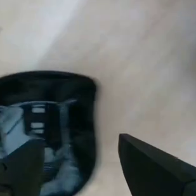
What's the additional depth of the point at (173, 42) compared with the point at (153, 176) (centimetres)?
6.1 cm
What's the additional depth of the point at (162, 28) compared with the point at (134, 162) (centimetres)?
4.6 cm
Compute the depth of the point at (89, 170) in camera coordinates. Give it in centimetres.
14.4 cm
Estimate how far from the lens the point at (109, 108) is. Give it in centimetres.
14.0 cm
What is the depth value of the point at (26, 45) (centimetres)?
13.1 cm
